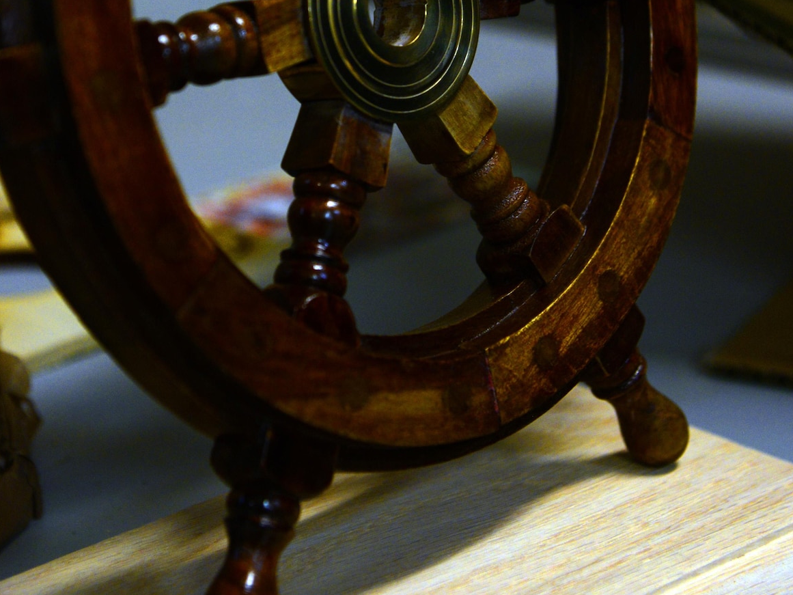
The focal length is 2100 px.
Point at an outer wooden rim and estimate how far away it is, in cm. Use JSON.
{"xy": [108, 81], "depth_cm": 53.8}
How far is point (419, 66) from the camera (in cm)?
61.5
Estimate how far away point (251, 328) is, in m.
0.561
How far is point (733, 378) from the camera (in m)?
0.804
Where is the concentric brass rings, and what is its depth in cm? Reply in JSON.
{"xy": [393, 7], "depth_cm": 61.3}
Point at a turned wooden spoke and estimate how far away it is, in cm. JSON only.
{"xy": [328, 210], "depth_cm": 59.3}
